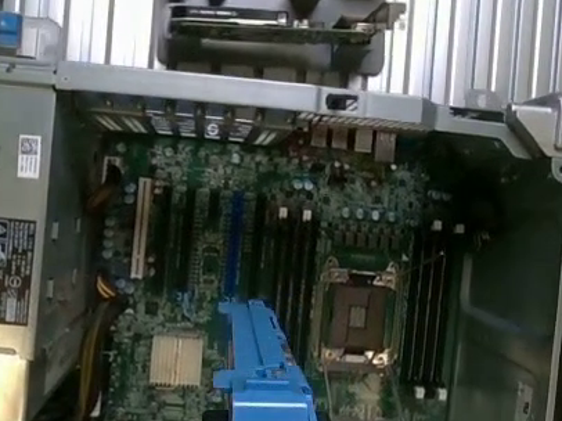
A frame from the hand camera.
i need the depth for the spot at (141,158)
The z-distance from the camera to the spot at (141,158) is 0.468 metres.

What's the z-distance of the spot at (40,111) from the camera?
The camera is separated from the spot at (40,111) by 0.315 metres.

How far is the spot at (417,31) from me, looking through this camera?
The distance from the camera to the spot at (417,31) comes out to 0.521 metres.

